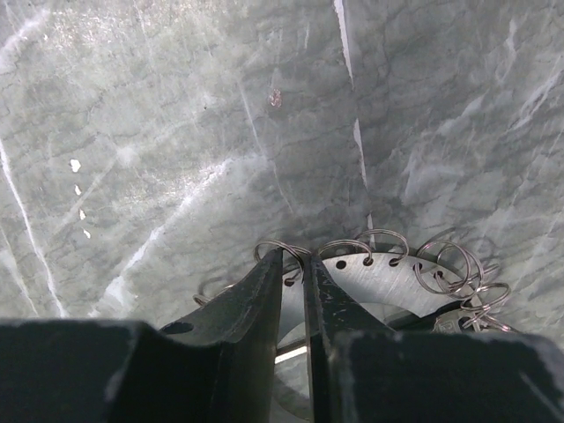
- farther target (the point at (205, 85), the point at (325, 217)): The point at (325, 217)
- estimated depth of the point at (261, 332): 90 millimetres
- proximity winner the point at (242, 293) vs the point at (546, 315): The point at (242, 293)
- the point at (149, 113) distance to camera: 131 millimetres
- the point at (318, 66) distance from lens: 122 millimetres
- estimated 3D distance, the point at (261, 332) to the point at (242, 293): 13 millimetres
